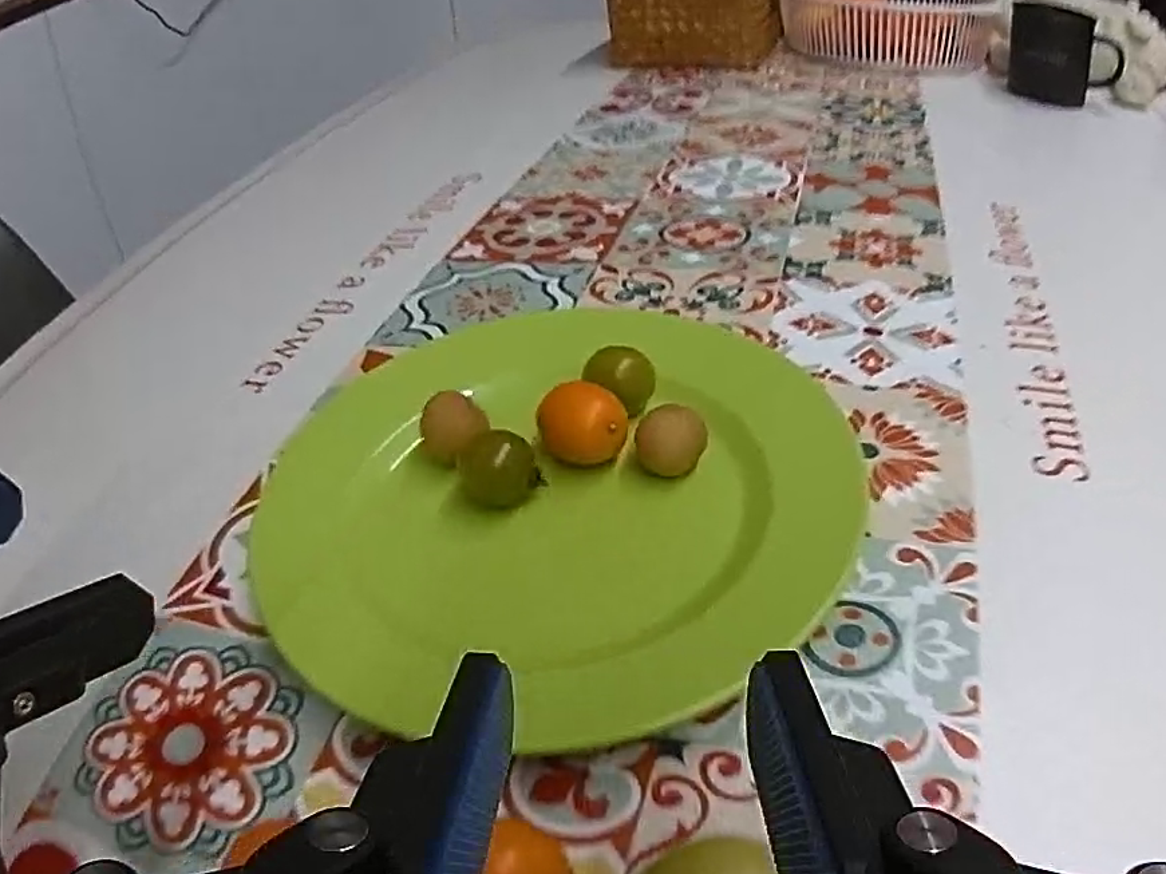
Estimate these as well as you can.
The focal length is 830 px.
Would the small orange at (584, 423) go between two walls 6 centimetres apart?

Yes.

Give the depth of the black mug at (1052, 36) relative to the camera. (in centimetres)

Approximately 62.6 centimetres.

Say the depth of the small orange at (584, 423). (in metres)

Approximately 0.296 metres.

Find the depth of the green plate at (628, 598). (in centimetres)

Approximately 26.0 centimetres.

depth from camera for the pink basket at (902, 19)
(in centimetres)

Approximately 71.1 centimetres.

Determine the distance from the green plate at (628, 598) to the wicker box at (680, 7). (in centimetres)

Approximately 68.2 centimetres.

